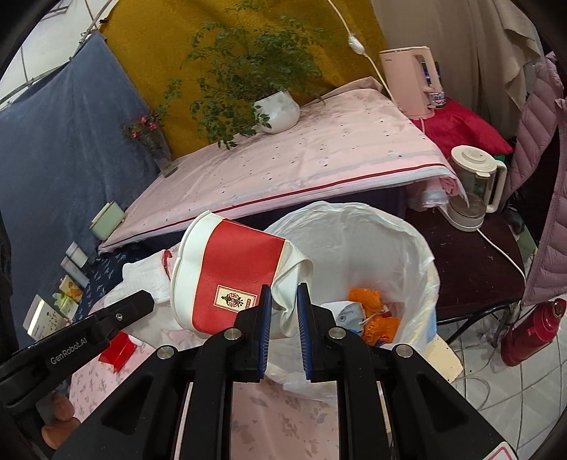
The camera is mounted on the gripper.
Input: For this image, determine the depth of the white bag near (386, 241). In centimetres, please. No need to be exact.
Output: 29 centimeters.
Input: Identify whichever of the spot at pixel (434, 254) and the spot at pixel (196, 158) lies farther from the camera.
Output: The spot at pixel (196, 158).
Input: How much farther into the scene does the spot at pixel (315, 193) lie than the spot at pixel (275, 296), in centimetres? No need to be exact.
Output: 25 centimeters.
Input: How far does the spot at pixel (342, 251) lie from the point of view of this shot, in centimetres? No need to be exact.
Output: 36 centimeters.
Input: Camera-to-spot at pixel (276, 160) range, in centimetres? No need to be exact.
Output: 52 centimeters.
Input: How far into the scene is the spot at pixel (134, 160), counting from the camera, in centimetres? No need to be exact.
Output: 103 centimeters.
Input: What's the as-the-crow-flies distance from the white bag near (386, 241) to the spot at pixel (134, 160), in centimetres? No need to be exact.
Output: 136 centimeters.
